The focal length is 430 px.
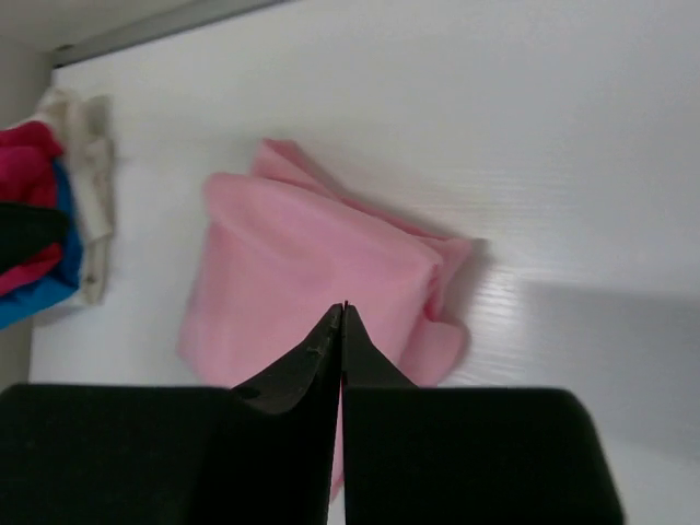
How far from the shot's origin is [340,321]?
0.416 feet

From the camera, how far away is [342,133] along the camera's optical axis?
334 millimetres

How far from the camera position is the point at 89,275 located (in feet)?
1.595

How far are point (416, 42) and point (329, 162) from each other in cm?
10.7

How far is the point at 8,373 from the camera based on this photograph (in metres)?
0.627

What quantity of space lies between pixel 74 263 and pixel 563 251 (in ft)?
1.605

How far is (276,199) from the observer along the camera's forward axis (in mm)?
288

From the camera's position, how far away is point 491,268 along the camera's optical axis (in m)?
0.269

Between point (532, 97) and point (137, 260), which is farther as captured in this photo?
point (137, 260)

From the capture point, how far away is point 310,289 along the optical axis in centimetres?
28.6

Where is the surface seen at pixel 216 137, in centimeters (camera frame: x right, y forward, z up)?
(-13.9, 41.3, 11.8)

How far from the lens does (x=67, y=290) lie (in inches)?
18.52

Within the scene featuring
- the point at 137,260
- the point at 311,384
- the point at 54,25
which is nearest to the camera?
the point at 311,384

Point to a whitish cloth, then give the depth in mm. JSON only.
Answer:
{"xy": [93, 209], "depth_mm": 479}

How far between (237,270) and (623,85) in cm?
27.3

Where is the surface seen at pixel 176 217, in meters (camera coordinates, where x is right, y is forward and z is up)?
(-0.189, 0.441, 0.043)

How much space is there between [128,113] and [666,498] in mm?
590

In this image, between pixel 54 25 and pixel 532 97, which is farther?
pixel 54 25
